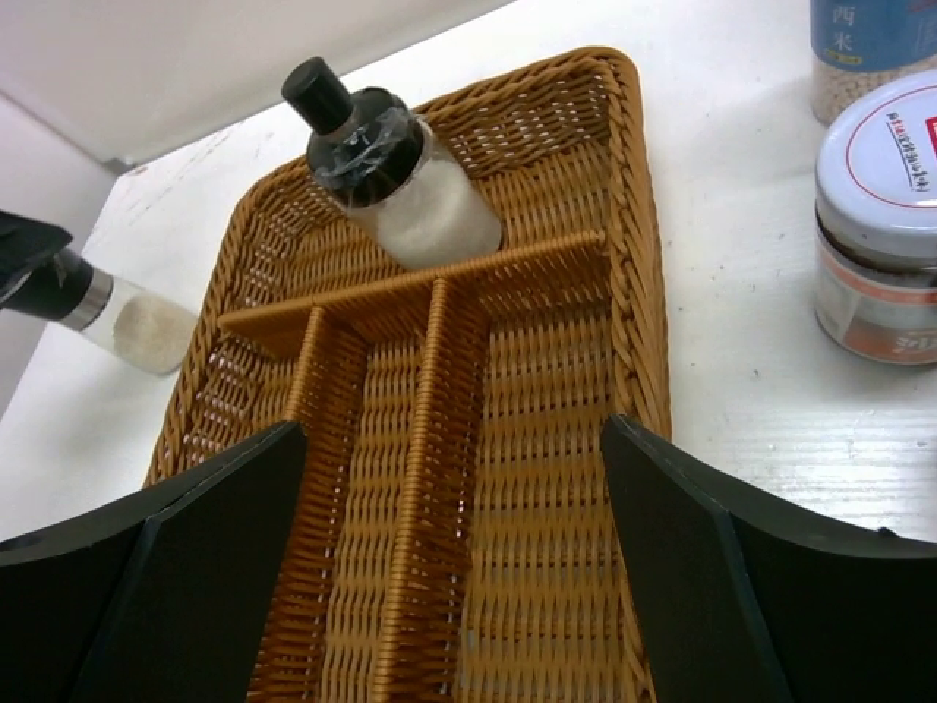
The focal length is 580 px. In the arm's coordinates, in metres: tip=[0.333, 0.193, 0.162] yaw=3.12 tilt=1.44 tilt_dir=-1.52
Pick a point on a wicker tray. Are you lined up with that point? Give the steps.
Wicker tray: pixel (454, 570)
Spot straight below the gripper: (613, 540)
Gap right in the image: about -0.071 m
Gap up in the image: about -0.008 m
Image right, in the arm's axes = (cos(yaw), sin(yaw)) = (cos(3.12), sin(3.12)) = (-1.000, 0.022)
Image up, in the arm's axes = (-sin(yaw), cos(yaw)) = (-0.022, -1.000)
Move = gap right * image right + gap up * image up = -0.071 * (-1.000, 0.022) + (-0.008) * (-0.022, -1.000) = (0.071, 0.006) m
Goal = tip + move = (0.333, 0.193) + (0.071, 0.006) = (0.404, 0.199) m
Distance to move = sqrt(0.071^2 + 0.006^2) = 0.071 m
Lined up (within 0.02 m)? 0.071 >= 0.02, so no
